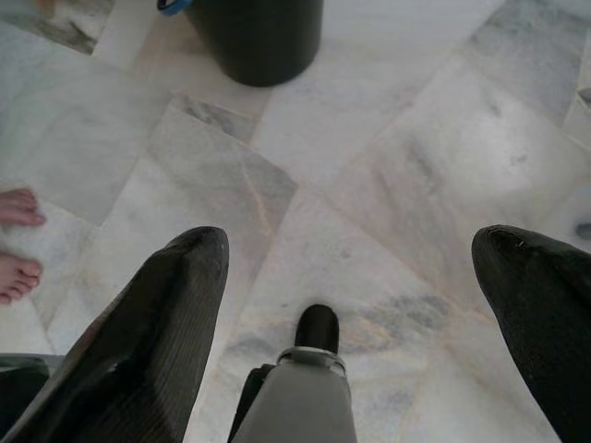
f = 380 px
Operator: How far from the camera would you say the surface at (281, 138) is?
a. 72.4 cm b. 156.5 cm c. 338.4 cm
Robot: a. 72.4 cm
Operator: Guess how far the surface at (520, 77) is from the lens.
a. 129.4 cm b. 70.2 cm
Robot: b. 70.2 cm
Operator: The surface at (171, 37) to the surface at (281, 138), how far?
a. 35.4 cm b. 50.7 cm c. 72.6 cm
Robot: a. 35.4 cm
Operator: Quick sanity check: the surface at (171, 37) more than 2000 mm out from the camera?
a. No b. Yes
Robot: a. No
